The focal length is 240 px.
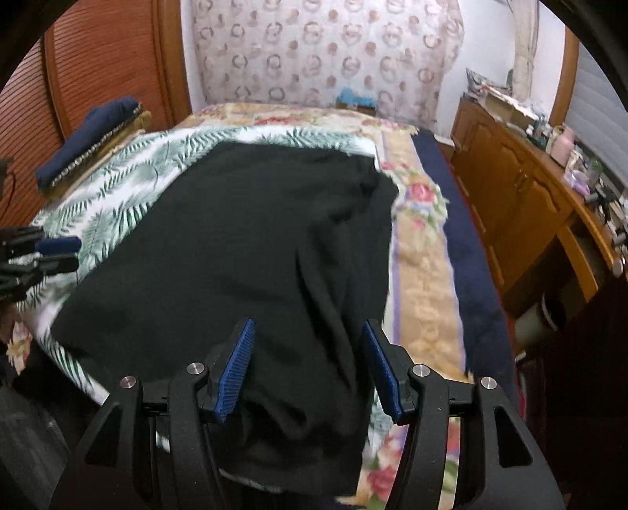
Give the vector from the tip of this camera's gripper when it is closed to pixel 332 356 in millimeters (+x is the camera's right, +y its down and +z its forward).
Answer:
(13, 19, 3)

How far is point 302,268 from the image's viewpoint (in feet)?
0.560

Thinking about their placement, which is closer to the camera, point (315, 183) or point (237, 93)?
point (315, 183)

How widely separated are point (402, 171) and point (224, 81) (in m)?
1.914

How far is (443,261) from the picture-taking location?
543mm

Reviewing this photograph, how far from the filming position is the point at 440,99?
146.5 cm

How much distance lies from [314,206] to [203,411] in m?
0.188

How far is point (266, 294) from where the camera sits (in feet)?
0.527

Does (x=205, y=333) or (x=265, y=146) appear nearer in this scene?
(x=205, y=333)

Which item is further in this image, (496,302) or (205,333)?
(496,302)

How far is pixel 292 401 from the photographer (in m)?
0.115

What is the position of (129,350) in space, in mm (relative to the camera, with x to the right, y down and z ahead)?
(-125, 64, 127)

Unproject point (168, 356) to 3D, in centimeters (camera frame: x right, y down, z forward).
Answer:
(-9.1, 6.3, 13.0)

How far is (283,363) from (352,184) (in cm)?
18.6

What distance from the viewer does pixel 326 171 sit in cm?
26.1

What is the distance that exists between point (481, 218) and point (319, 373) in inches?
62.61

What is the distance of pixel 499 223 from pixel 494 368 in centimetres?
104.1

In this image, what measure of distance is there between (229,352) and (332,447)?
7.9 cm

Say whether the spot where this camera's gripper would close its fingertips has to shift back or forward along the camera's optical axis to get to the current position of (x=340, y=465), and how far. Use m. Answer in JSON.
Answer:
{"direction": "back", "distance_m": 0.034}

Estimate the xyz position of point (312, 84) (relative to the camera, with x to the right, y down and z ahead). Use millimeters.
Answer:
(35, -1473, 1636)

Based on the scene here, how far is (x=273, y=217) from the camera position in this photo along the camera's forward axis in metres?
0.207

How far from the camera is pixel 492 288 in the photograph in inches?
19.50

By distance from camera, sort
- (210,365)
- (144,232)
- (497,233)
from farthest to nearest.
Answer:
1. (497,233)
2. (144,232)
3. (210,365)

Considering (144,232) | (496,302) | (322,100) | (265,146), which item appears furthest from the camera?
(322,100)

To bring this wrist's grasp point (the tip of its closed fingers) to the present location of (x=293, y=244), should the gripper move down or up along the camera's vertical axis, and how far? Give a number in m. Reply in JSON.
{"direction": "up", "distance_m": 0.049}

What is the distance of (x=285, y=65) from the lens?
60.04 inches

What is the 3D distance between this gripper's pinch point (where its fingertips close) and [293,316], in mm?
24
